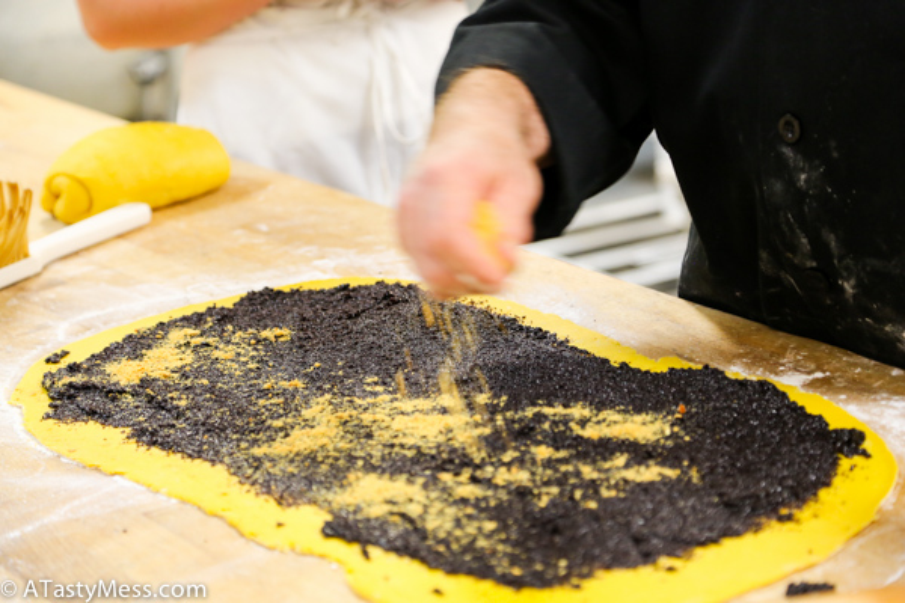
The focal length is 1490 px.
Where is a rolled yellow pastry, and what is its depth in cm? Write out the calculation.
Pixel: (133, 169)
Endpoints: (44, 187), (225, 151)
Size in pixels = sqrt((225 - 44)^2 + (187 - 151)^2) = 185 px
Actual size ≈ 15.0 cm
Depth = focal length * actual size / size in pixels = 1490 * 15.0 / 185 = 120.8 cm
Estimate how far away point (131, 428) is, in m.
0.88
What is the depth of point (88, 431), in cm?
88.0
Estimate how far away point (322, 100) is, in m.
1.38
